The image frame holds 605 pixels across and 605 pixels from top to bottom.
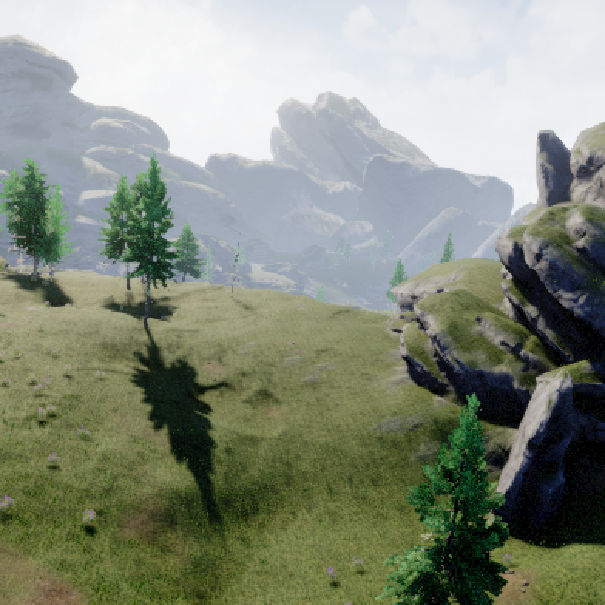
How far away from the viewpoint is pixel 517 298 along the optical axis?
126ft

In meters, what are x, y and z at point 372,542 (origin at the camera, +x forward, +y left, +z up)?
(27.15, -4.03, -13.29)

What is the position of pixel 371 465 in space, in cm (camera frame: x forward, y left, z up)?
(3272, -476, -1088)

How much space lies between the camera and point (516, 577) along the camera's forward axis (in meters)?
22.9

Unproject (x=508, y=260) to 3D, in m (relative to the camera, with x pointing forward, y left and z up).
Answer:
(38.94, -17.22, 3.50)

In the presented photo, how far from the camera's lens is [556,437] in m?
27.5

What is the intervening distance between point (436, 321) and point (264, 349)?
16.0 metres

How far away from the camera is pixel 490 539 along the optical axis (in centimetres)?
1529

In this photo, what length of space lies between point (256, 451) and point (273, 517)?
532 cm

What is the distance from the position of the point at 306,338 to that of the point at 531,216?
139ft

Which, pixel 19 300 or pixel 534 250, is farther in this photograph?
pixel 19 300

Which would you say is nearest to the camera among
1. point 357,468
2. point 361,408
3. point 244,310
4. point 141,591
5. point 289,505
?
point 141,591

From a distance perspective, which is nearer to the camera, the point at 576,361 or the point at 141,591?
the point at 141,591

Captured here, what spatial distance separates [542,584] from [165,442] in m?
22.7

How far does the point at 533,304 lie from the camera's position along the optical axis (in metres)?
37.1

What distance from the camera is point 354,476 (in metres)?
32.1

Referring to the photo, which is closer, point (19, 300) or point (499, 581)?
point (499, 581)

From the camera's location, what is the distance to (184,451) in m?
31.9

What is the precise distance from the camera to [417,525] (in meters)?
28.3

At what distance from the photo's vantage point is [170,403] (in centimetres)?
3671

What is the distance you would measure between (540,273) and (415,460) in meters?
16.0

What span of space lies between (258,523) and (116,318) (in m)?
26.4

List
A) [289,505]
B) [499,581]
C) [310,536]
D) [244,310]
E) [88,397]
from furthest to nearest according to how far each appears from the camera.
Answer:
[244,310] → [88,397] → [289,505] → [310,536] → [499,581]
